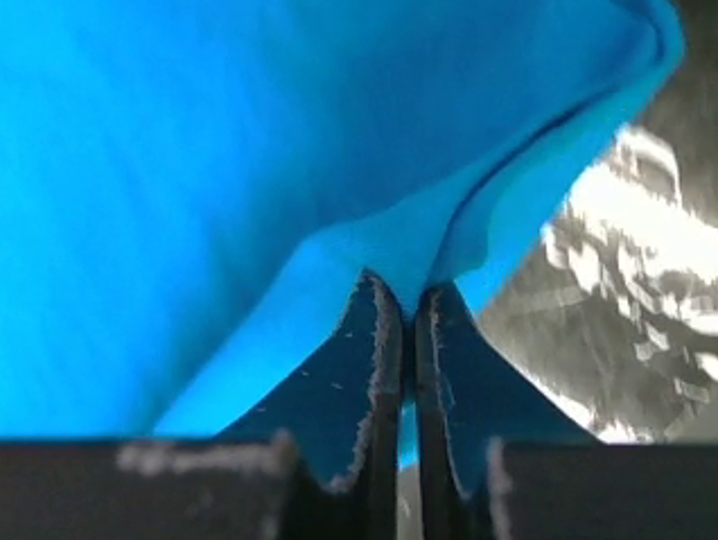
[request] Find the distance between the spot at x=371, y=412 and the camera.
[reply] Somewhere near 8.9 centimeters.
[request] Find the distance between the spot at x=637, y=373 and the camera.
[reply] Somewhere near 26.8 centimeters.
[request] Find the distance between the spot at x=326, y=353 and the camera.
[reply] Somewhere near 10.6 centimeters.
[request] Find the distance between the spot at x=635, y=127 and the camera.
[reply] Somewhere near 22.7 centimeters.
[request] Find the distance between the spot at x=301, y=378 and the camera.
[reply] Somewhere near 9.7 centimeters.
[request] Find the distance between the spot at x=82, y=412 and the camera.
[reply] Somewhere near 34.7 centimeters.
